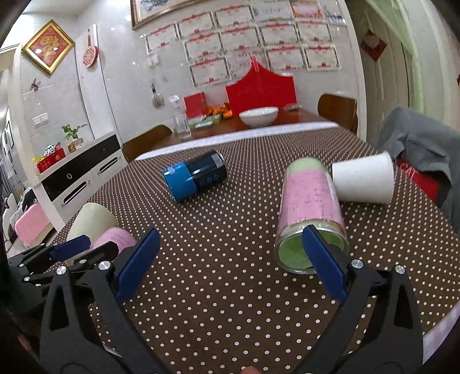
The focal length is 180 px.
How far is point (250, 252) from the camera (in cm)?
19.4
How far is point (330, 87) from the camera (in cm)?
103.9
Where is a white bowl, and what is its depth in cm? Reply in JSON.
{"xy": [259, 117], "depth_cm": 66.1}
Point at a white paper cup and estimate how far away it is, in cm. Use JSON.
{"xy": [366, 179], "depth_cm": 17.7}
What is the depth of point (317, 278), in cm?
14.0
